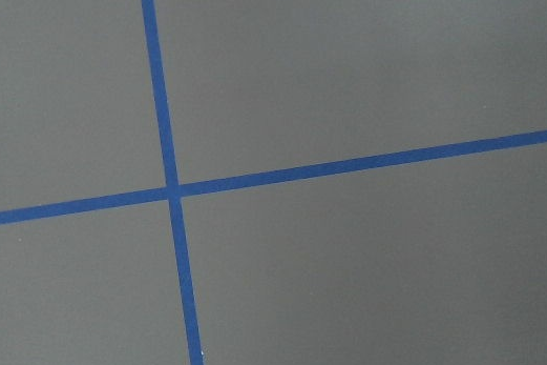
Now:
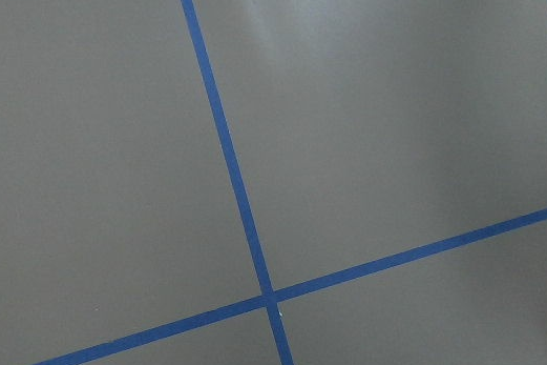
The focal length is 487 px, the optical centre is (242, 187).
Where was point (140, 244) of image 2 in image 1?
[519, 52]
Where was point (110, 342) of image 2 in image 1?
[487, 139]
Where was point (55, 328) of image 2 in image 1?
[438, 120]
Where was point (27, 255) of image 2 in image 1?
[417, 49]
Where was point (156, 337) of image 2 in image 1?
[529, 141]
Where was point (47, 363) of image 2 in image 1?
[431, 150]
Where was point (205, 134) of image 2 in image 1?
out of view
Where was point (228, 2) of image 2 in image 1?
out of view
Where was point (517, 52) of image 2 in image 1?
out of view
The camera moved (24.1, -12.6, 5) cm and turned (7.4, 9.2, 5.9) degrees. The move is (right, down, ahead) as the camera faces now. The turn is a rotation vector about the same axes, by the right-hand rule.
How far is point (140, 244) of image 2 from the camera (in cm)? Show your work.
Same point in image 1: (519, 52)
Lens distortion: small
Corrected for the turn = (519, 52) rotated by (-7.4, -9.2, -5.9) degrees = (407, 104)
Shift in x = 407 - 140 = 267 px
Pixels from centre = 407 - 242 = 165 px
Depth = (focal length · move right - pixels from centre · move ahead) / shift = (487 · 24.1 - 165 · 5) / 267 = (11736.7 - 825) / 267 = 10911.7 / 267 = 40.9 cm
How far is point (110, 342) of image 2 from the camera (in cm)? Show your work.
Same point in image 1: (487, 139)
Lens distortion: small
Corrected for the turn = (487, 139) rotated by (-7.4, -9.2, -5.9) degrees = (392, 184)
Shift in x = 392 - 110 = 282 px
Pixels from centre = 392 - 242 = 150 px
Depth = (focal length · move right - pixels from centre · move ahead) / shift = (487 · 24.1 - 150 · 5) / 282 = (11736.7 - 750) / 282 = 10986.7 / 282 = 39.0 cm
